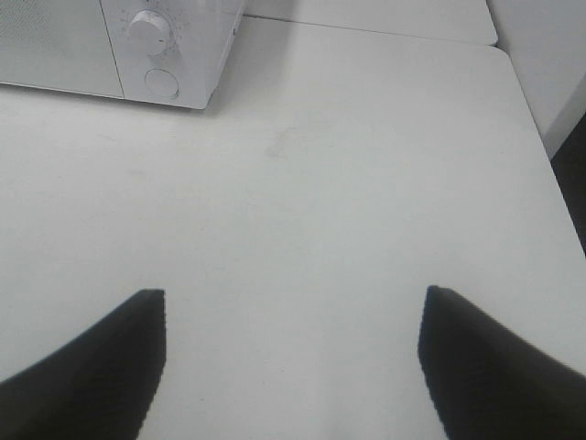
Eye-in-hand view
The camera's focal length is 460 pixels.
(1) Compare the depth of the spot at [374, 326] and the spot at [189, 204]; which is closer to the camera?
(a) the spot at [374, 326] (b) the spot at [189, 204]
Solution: a
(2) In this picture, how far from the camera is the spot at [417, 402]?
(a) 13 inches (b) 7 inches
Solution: a
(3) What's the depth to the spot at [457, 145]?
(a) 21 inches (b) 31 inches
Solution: a
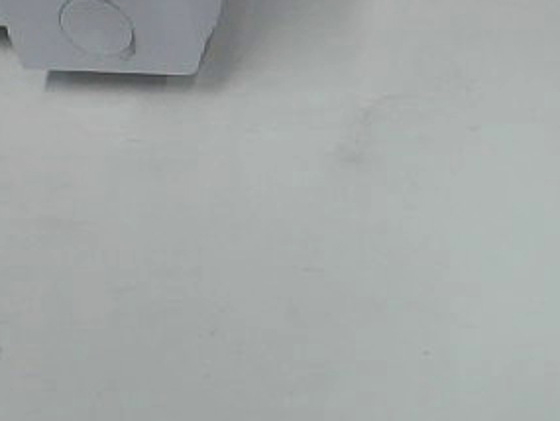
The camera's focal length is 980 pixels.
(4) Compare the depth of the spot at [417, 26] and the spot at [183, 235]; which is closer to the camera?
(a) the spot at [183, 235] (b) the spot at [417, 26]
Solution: a
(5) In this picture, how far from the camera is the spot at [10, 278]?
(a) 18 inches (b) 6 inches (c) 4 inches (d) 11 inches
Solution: a
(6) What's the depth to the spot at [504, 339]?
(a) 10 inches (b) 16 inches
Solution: b
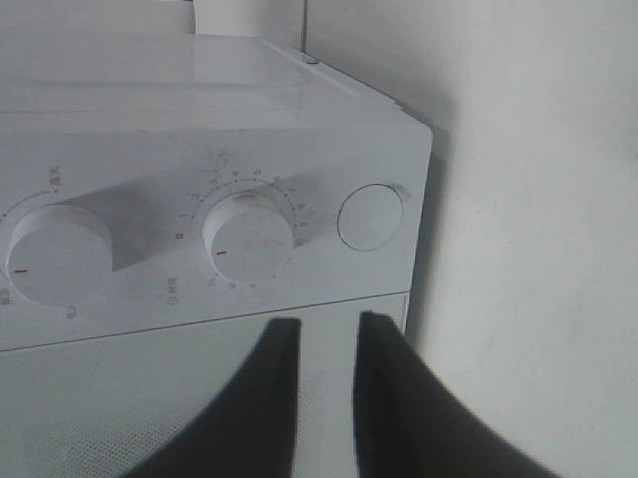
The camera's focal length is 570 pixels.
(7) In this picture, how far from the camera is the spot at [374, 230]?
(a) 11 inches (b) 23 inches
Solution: a
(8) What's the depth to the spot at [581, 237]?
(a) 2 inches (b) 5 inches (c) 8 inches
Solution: c
